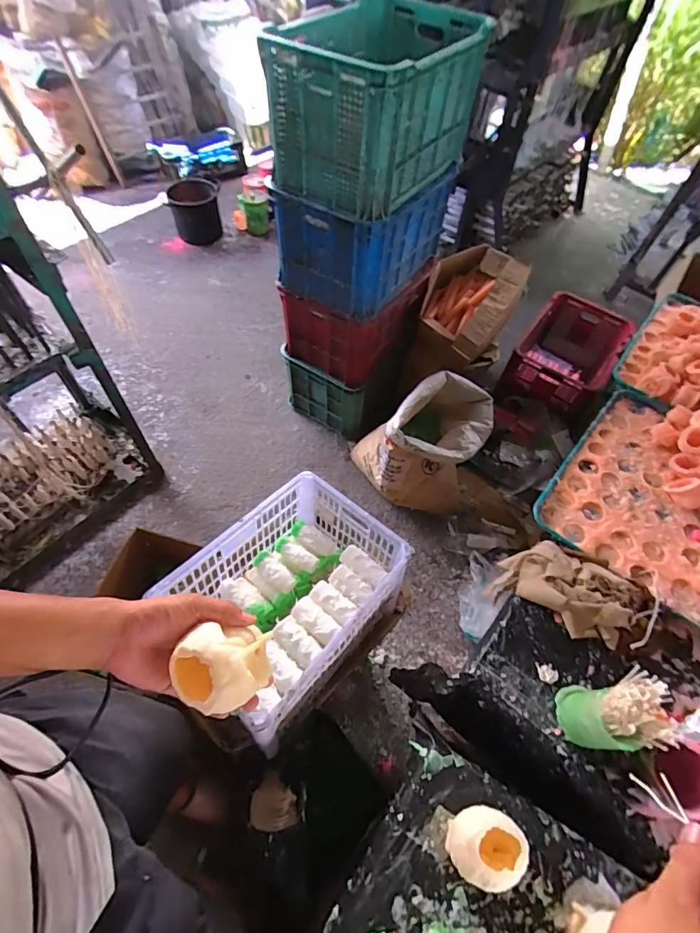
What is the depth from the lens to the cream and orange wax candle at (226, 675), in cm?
41.3
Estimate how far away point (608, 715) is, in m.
0.53
